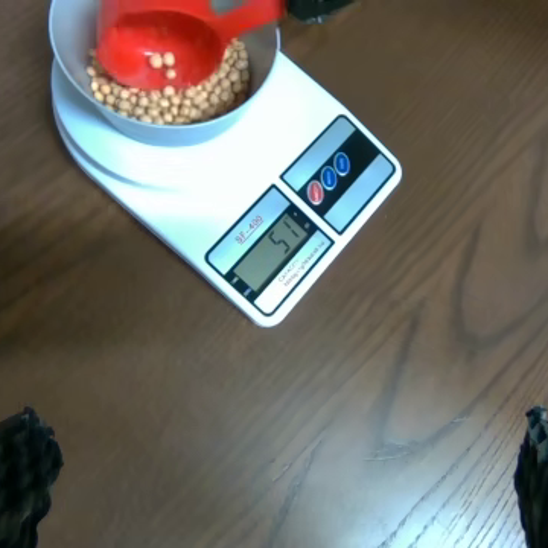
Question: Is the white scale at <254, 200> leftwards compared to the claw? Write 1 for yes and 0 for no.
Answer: 1

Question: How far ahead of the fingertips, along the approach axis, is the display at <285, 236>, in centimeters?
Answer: That'd be 22.4 cm.

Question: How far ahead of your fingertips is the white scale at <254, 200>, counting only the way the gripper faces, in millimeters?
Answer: 231 mm.

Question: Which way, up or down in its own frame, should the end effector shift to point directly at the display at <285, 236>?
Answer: In the gripper's frame, pointing straight at the display at <285, 236> requires the gripper to move down.

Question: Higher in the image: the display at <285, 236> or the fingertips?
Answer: The display at <285, 236> is higher in the image.

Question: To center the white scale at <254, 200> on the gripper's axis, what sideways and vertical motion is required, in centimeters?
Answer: Shift 2.3 cm to the left and 2.4 cm down.

